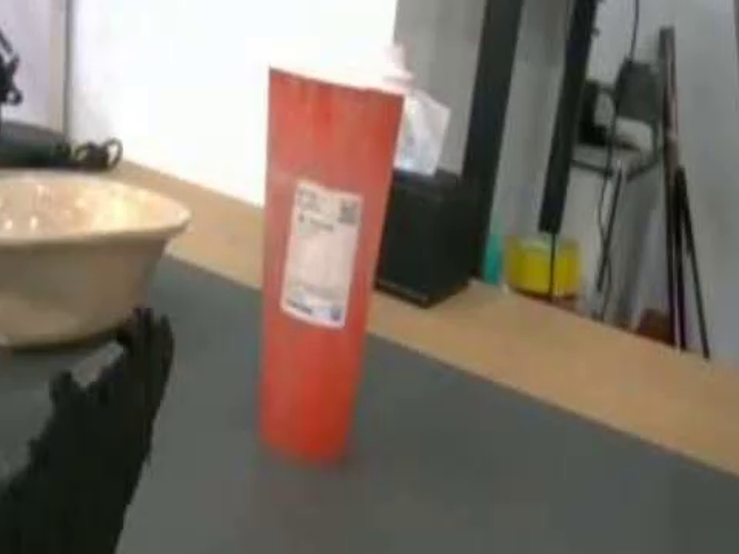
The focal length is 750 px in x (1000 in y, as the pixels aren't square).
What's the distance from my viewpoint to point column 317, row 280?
Somewhere near 42.2 cm.
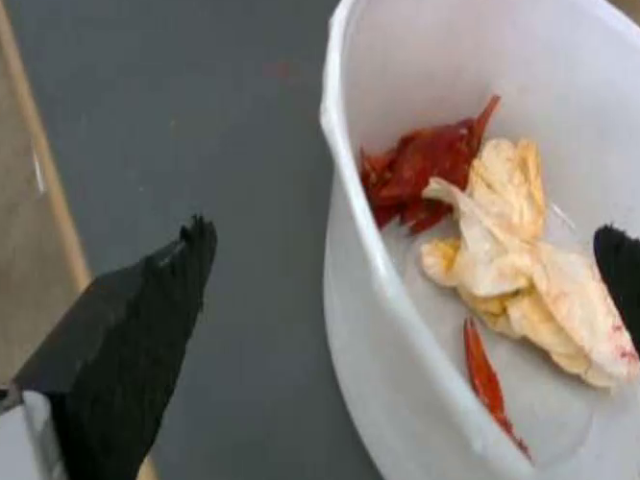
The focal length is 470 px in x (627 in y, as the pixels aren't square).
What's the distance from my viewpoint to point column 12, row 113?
Somewhere near 112.4 cm.
